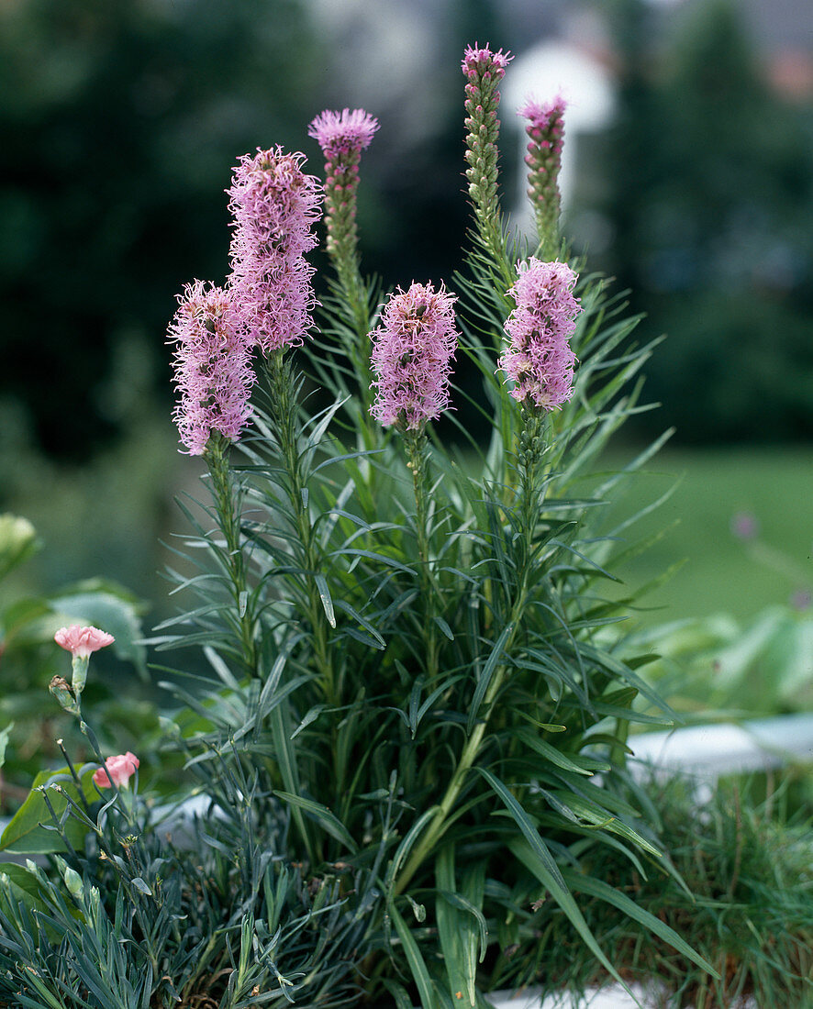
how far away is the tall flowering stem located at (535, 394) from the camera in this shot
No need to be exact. About 86 centimeters
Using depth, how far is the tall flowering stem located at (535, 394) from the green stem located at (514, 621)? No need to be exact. About 15 centimeters
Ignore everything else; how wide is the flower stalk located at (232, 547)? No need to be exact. About 1 centimeter
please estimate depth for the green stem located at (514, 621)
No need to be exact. About 91 centimeters
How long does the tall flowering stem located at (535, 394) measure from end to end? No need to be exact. About 39 centimeters
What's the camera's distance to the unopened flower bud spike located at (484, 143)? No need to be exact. About 92 centimeters
